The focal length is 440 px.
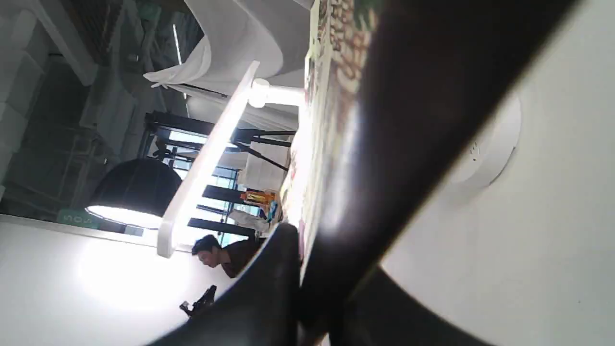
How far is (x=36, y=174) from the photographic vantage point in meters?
3.76

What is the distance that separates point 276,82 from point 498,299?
1835 millimetres

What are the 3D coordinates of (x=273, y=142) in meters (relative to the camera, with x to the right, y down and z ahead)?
(-0.217, -0.028, 2.543)

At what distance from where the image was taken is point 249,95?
484mm

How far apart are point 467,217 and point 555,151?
164mm

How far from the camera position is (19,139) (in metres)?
3.55

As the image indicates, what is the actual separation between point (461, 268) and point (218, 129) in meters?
0.37

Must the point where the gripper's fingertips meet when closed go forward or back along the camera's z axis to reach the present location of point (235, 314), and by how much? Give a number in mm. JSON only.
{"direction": "back", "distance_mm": 51}

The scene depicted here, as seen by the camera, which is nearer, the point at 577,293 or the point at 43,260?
the point at 577,293

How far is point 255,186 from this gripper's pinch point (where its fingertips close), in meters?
2.62

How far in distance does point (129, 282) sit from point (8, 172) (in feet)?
4.26

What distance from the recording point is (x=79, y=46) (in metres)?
4.00

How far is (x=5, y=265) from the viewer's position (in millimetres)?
3374

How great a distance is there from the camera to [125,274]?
3491 mm

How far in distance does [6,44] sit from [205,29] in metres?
2.29

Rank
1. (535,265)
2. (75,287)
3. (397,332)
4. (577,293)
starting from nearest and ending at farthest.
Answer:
(397,332) < (577,293) < (535,265) < (75,287)

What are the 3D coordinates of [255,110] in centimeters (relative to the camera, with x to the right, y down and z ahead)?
(-32.9, -21.7, 258.1)

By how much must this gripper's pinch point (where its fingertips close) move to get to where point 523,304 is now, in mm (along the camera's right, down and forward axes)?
(216, 130, 321)

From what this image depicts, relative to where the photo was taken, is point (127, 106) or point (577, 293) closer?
point (577, 293)

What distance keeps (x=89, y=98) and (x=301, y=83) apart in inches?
119.58

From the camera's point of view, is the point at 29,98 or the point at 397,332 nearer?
the point at 397,332

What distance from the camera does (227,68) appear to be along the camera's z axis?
2.22 meters

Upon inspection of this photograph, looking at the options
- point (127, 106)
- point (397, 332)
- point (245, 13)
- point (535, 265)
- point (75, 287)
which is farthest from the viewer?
point (127, 106)

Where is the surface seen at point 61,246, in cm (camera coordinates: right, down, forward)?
(-199.9, 80.2, 350.6)

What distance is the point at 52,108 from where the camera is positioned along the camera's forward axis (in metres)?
3.85

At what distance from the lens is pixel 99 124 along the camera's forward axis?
177.70 inches

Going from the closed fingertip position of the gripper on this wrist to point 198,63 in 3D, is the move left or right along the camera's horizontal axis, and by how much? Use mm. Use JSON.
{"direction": "left", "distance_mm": 575}
